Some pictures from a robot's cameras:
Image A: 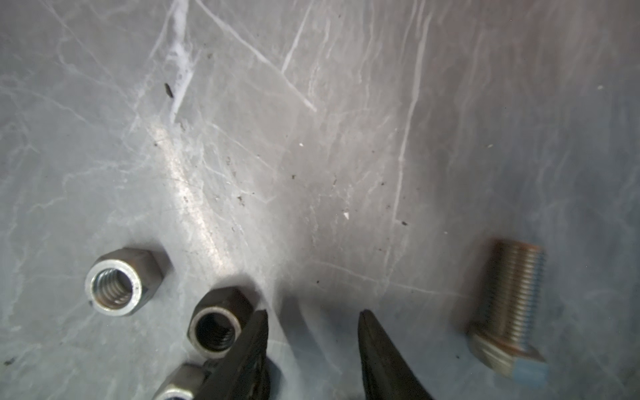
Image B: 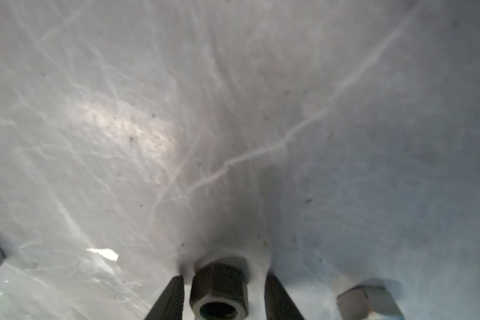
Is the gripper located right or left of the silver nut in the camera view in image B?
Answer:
Left
